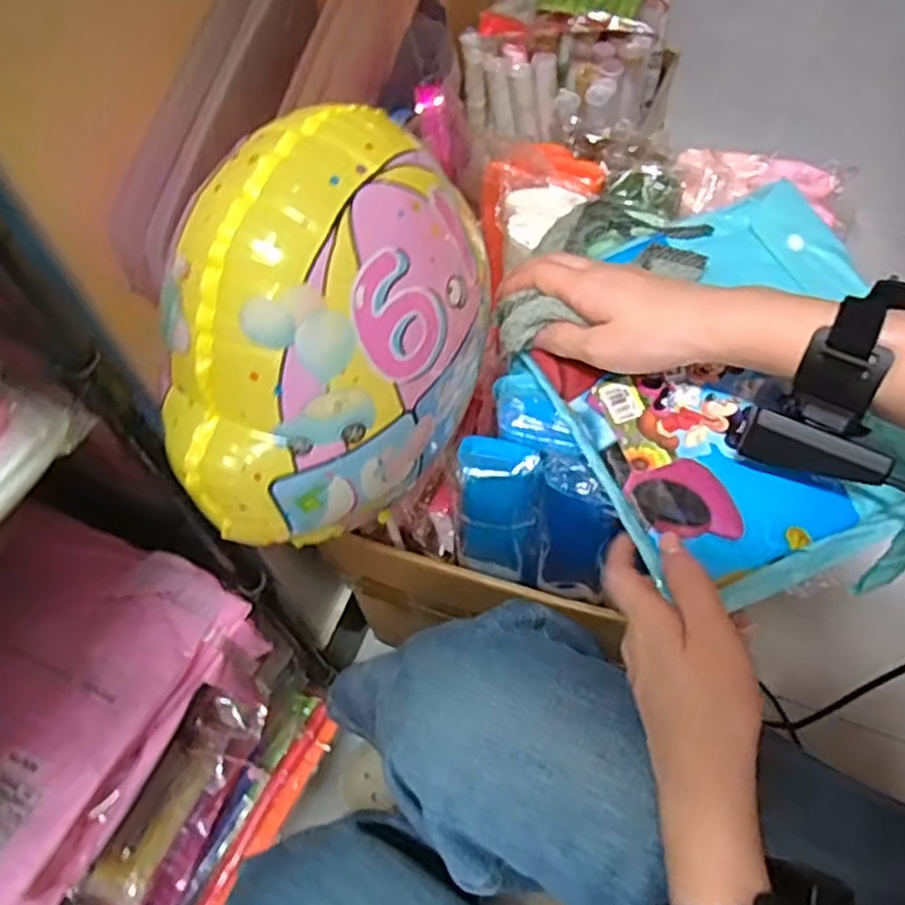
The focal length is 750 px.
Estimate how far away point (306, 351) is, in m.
0.30
